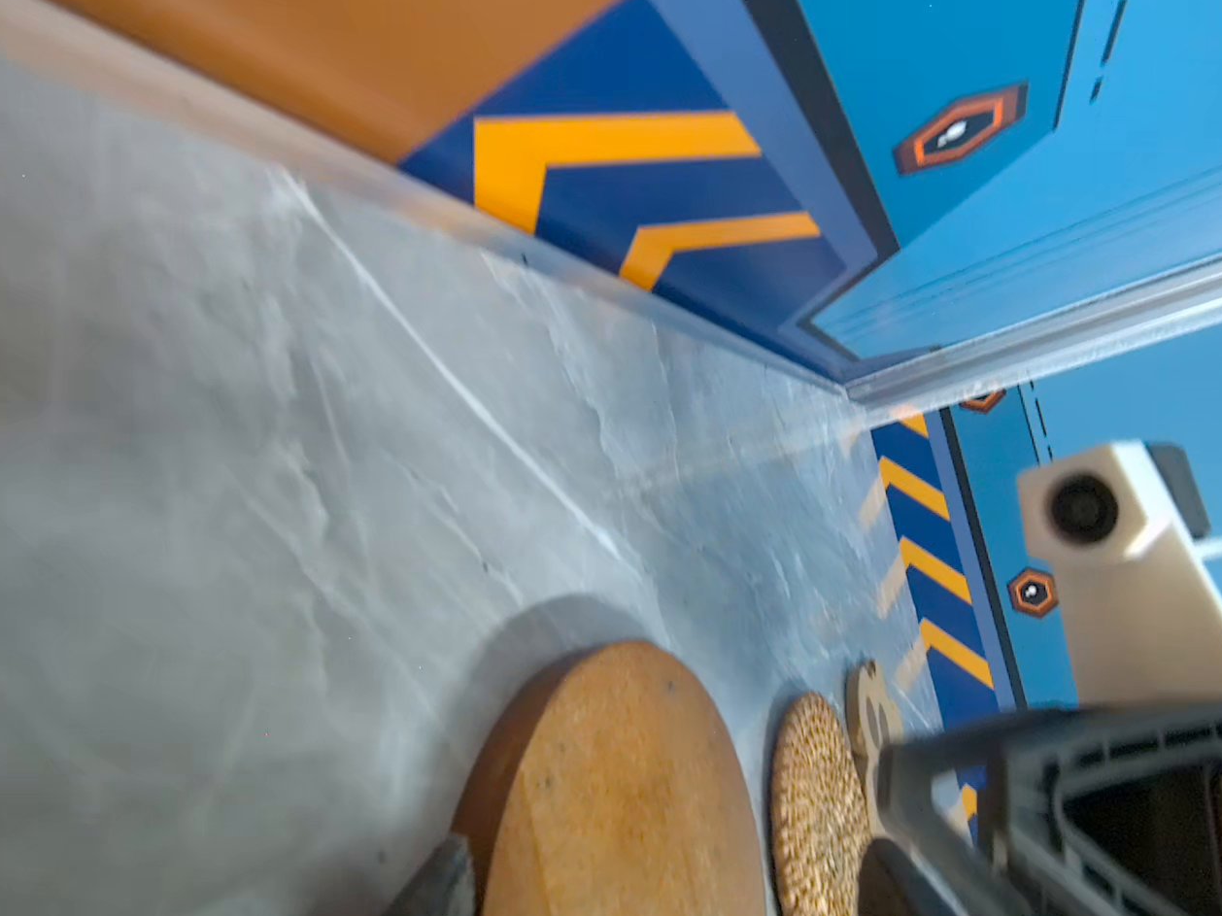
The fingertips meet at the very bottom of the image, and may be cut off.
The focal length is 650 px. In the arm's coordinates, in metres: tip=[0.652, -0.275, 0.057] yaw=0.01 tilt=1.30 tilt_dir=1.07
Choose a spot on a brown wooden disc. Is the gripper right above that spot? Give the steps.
Brown wooden disc: pixel (603, 811)
Going straight down, the gripper lands at: (523, 889)
Error right in the picture ≈ 0.021 m
Error up in the picture ≈ 0.013 m
Picture right, in the arm's axes = (cos(yaw), sin(yaw)) = (cos(0.01), sin(0.01)) = (1.000, 0.010)
Picture up, in the arm's axes = (-sin(yaw), cos(yaw)) = (-0.010, 1.000)
Move = error right · picture right + error up · picture up = 0.021 · (1.000, 0.010) + 0.013 · (-0.010, 1.000) = (0.021, 0.013) m
Goal = tip + move = (0.652, -0.275) + (0.021, 0.013) = (0.673, -0.262) m
Distance to move = √(0.021² + 0.013²) = 0.025 m
Lined up (within 0.02 m)? 0.025 ≥ 0.02, so no
